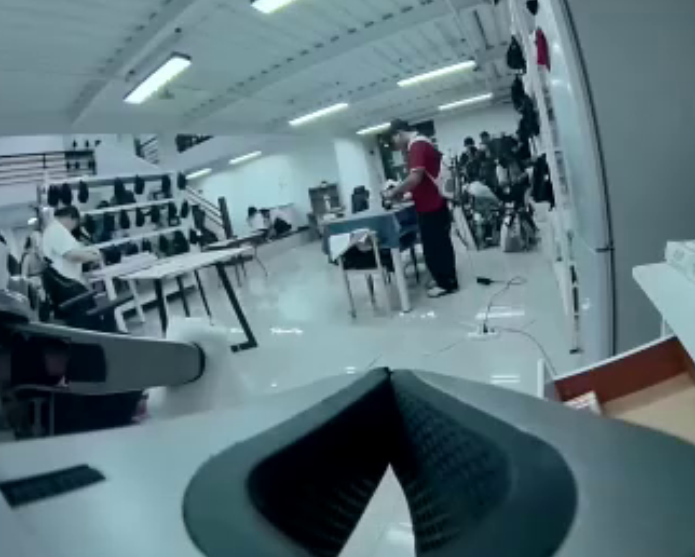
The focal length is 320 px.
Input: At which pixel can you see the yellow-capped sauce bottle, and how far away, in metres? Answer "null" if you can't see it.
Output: null
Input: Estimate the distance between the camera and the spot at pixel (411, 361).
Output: approx. 1.94 m
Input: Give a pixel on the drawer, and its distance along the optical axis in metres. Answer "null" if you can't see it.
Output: (652, 398), 0.52 m
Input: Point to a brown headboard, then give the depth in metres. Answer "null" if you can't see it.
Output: null
